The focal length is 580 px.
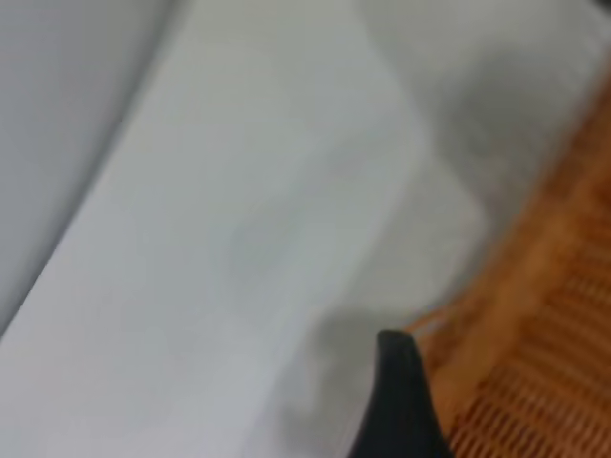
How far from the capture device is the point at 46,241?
0.435 metres

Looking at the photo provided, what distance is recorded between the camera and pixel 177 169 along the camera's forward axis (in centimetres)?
43.0

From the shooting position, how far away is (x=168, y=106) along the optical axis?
440 millimetres

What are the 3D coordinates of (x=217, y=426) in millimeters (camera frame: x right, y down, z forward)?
(-62, 125, 387)

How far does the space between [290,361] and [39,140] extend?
0.713 ft

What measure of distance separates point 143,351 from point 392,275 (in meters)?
0.179

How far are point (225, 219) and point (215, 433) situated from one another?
0.475 ft

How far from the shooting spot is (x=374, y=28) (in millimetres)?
403

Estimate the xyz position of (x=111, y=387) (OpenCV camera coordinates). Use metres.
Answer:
(-0.137, 0.104, 0.402)

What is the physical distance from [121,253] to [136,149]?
0.079 m

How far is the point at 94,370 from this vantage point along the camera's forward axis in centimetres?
40.6

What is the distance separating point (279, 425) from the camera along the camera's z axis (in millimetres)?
382

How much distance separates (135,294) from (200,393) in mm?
84

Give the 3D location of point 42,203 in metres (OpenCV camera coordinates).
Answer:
(-0.190, -0.023, 0.416)

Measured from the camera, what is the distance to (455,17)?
40.0 centimetres

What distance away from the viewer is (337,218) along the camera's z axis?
1.330 ft

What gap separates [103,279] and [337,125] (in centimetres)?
20.0

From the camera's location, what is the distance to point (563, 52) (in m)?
0.382
